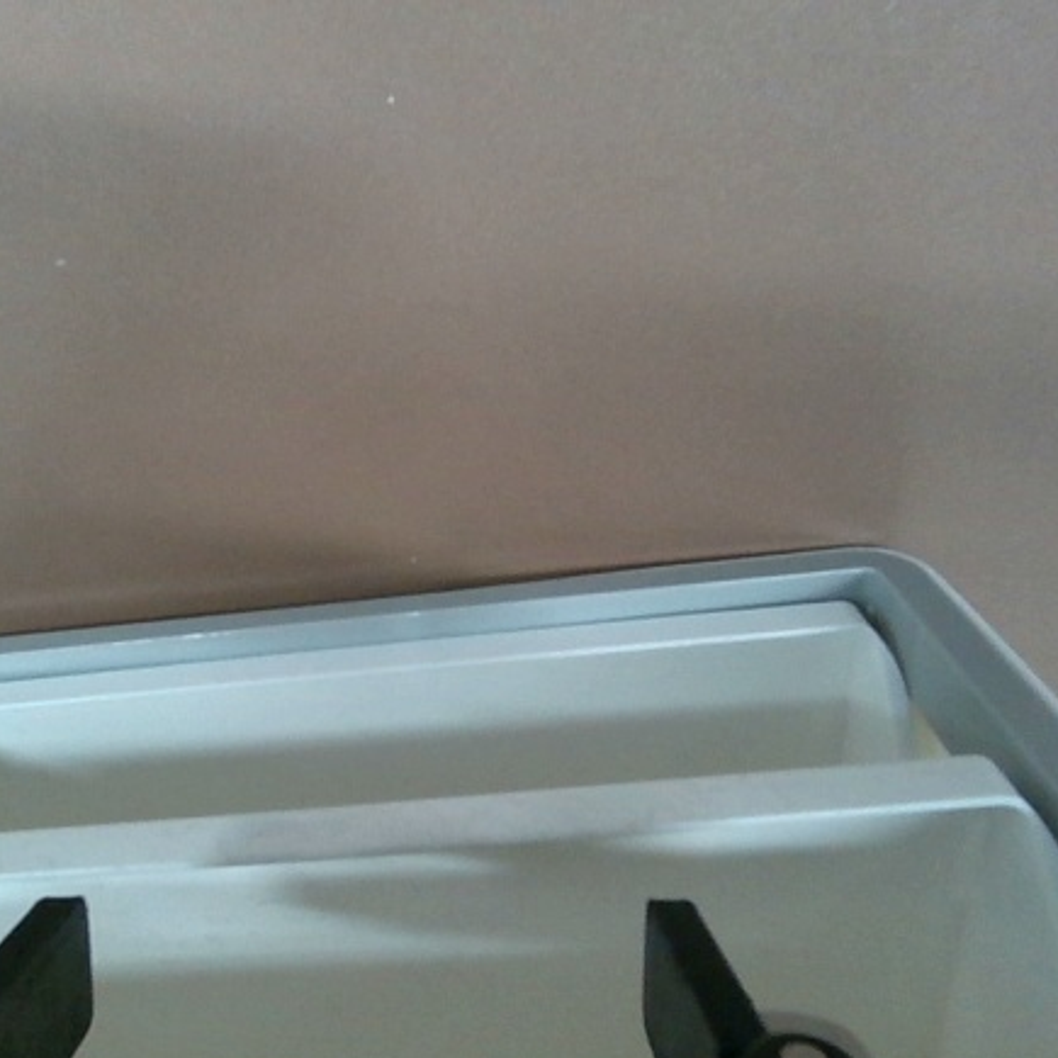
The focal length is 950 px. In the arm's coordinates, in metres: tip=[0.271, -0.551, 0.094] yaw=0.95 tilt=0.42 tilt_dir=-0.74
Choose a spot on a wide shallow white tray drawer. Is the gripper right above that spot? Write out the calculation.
Wide shallow white tray drawer: at (375, 830)
Spot straight below the gripper: (374, 908)
Offset right in the picture ≈ 0.000 m
Offset up in the picture ≈ 0.014 m
Picture right, in the arm's axes = (cos(yaw), sin(yaw)) = (cos(0.95), sin(0.95)) = (0.582, 0.813)
Picture up, in the arm's axes = (-sin(yaw), cos(yaw)) = (-0.813, 0.582)
Move = offset right × picture right + offset up × picture up = 0.000 × (0.582, 0.813) + 0.014 × (-0.813, 0.582) = (-0.011, 0.008) m
Target = tip + move = (0.271, -0.551) + (-0.011, 0.008) = (0.260, -0.543) m
Length of the move = √((-0.011)² + 0.008²) = 0.014 m
Lined up (within 0.02 m)? 0.014 < 0.02, so yes
